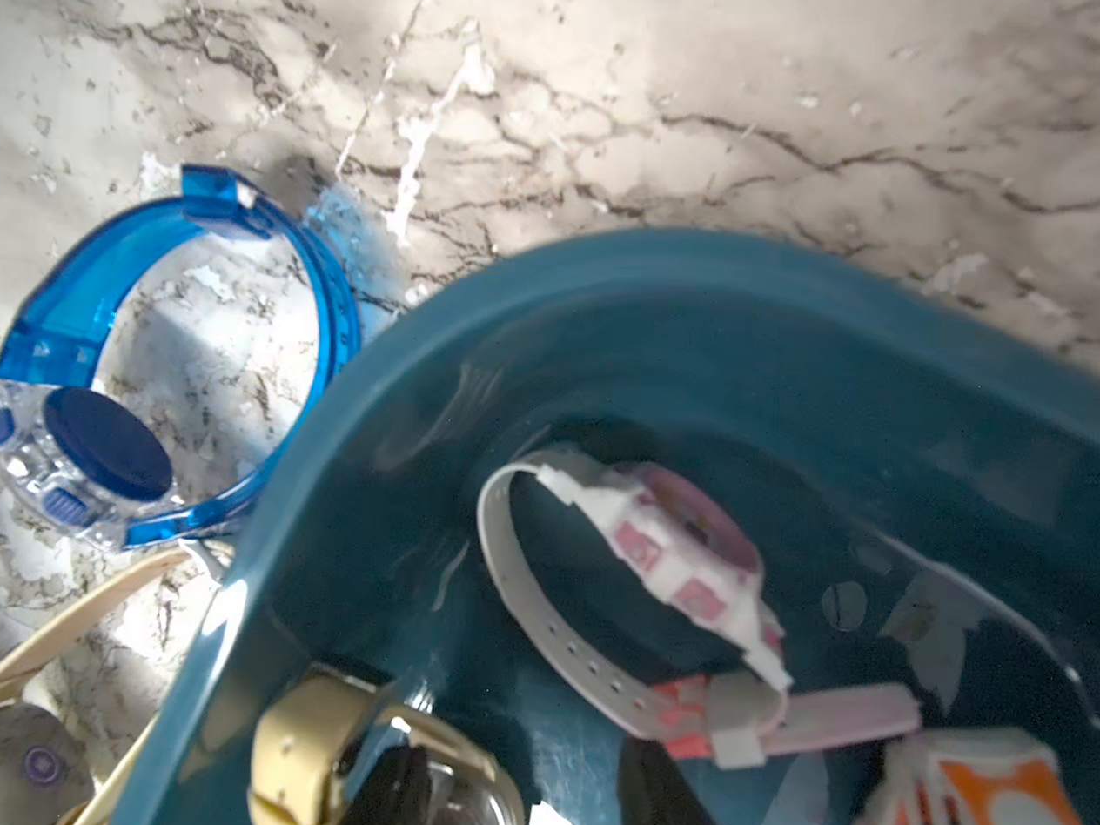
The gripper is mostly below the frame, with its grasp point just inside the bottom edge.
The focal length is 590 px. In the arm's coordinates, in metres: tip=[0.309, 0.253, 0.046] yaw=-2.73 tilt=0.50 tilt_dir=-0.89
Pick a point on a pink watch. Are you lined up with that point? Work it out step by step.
Pink watch: at (679, 555)
Spot straight below the gripper: (530, 694)
Gap right in the image ≈ 0.027 m
Gap up in the image ≈ 0.034 m
Image right, in the arm's axes = (cos(yaw), sin(yaw)) = (cos(-2.73), sin(-2.73)) = (-0.916, -0.400)
Image up, in the arm's axes = (-sin(yaw), cos(yaw)) = (0.400, -0.916)
Move = gap right * image right + gap up * image up = 0.027 * (-0.916, -0.400) + 0.034 * (0.400, -0.916) = (-0.011, -0.042) m
New position = tip + move = (0.309, 0.253) + (-0.011, -0.042) = (0.298, 0.211) m
Length of the move = sqrt((-0.011)^2 + (-0.042)^2) = 0.043 m
Lined up (within 0.02 m)? 0.043 >= 0.02, so no
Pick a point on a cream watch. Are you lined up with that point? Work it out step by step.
Cream watch: at (306, 772)
Spot straight below the gripper: (530, 694)
Gap right in the image ≈ -0.026 m
Gap up in the image ≈ 0.008 m (as if seen from straight overhead; perspective puts the point's pixel below the landing spot)
Image right, in the arm's axes = (cos(yaw), sin(yaw)) = (cos(-2.73), sin(-2.73)) = (-0.916, -0.400)
Image up, in the arm's axes = (-sin(yaw), cos(yaw)) = (0.400, -0.916)
Move = gap right * image right + gap up * image up = -0.026 * (-0.916, -0.400) + 0.008 * (0.400, -0.916) = (0.027, 0.003) m
New position = tip + move = (0.309, 0.253) + (0.027, 0.003) = (0.336, 0.256) m
Length of the move = sqrt(0.027^2 + 0.003^2) = 0.027 m
Lined up (within 0.02 m)? 0.027 >= 0.02, so no
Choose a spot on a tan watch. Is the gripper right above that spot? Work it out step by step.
Tan watch: at (10, 772)
Spot straight below the gripper: (530, 694)
Gap right in the image ≈ -0.119 m
Gap up in the image ≈ -0.019 m
Image right, in the arm's axes = (cos(yaw), sin(yaw)) = (cos(-2.73), sin(-2.73)) = (-0.916, -0.400)
Image up, in the arm's axes = (-sin(yaw), cos(yaw)) = (0.400, -0.916)
Move = gap right * image right + gap up * image up = -0.119 * (-0.916, -0.400) + (-0.019) * (0.400, -0.916) = (0.101, 0.065) m
New position = tip + move = (0.309, 0.253) + (0.101, 0.065) = (0.410, 0.318) m
Length of the move = sqrt(0.101^2 + 0.065^2) = 0.120 m
Lined up (within 0.02 m)? 0.120 >= 0.02, so no
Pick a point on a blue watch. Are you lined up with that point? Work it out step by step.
Blue watch: at (100, 438)
Spot straight below the gripper: (530, 694)
Gap right in the image ≈ -0.092 m
Gap up in the image ≈ 0.052 m
Image right, in the arm's axes = (cos(yaw), sin(yaw)) = (cos(-2.73), sin(-2.73)) = (-0.916, -0.400)
Image up, in the arm's axes = (-sin(yaw), cos(yaw)) = (0.400, -0.916)
Move = gap right * image right + gap up * image up = -0.092 * (-0.916, -0.400) + 0.052 * (0.400, -0.916) = (0.105, -0.011) m
New position = tip + move = (0.309, 0.253) + (0.105, -0.011) = (0.414, 0.242) m
Length of the move = sqrt(0.105^2 + (-0.011)^2) = 0.106 m
Lined up (within 0.02 m)? 0.106 >= 0.02, so no
